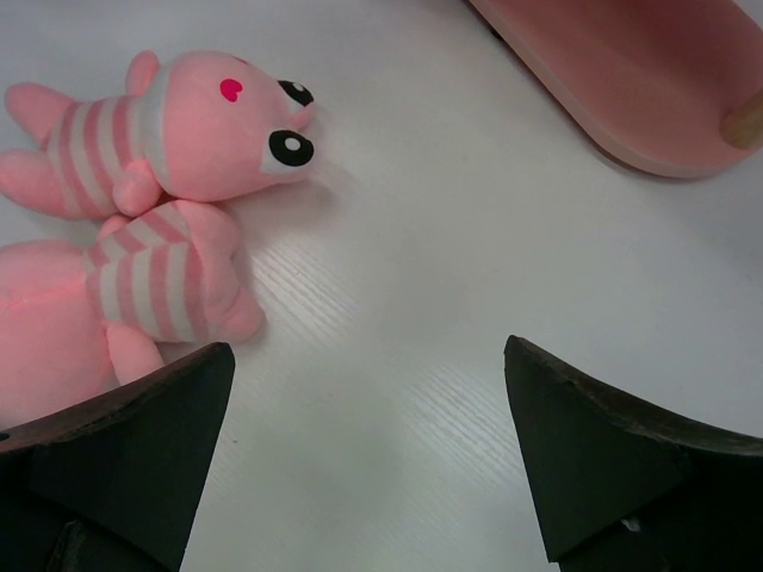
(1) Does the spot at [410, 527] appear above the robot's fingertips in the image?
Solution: No
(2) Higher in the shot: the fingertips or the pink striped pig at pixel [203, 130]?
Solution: The pink striped pig at pixel [203, 130]
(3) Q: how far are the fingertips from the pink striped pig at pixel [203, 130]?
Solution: Around 0.200 meters
